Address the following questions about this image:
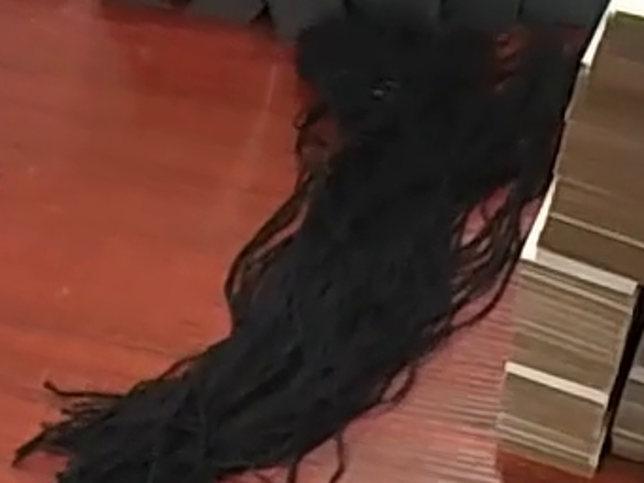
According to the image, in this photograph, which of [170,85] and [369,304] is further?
[170,85]

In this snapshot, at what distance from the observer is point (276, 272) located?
16.85 inches

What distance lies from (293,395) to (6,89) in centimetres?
20.8

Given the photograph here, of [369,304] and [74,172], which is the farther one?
[74,172]

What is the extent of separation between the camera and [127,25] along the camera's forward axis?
53.6cm

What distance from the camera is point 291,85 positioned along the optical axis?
50.1cm

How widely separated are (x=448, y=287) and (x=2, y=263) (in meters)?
0.175

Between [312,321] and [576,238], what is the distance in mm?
132

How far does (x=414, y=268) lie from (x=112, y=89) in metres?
0.175

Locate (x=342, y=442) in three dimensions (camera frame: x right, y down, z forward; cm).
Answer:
(0.7, 6.9, 39.4)

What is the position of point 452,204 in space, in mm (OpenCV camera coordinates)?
(48, -14, 428)

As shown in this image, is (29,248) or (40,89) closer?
(29,248)

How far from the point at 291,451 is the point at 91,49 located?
0.231m

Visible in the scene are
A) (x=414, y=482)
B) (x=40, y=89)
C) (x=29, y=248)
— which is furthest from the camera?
(x=40, y=89)

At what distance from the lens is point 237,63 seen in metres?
0.517

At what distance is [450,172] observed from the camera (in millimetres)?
432

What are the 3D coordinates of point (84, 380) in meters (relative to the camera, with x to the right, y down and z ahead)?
(-0.086, 0.050, 0.421)

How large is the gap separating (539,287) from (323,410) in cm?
10.6

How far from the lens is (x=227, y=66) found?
1.697 feet

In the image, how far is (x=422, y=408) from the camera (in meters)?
0.401

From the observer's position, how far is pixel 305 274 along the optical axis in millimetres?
420

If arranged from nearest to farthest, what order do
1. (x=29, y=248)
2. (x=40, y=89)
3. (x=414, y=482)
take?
1. (x=414, y=482)
2. (x=29, y=248)
3. (x=40, y=89)

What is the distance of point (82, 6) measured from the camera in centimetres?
54.7
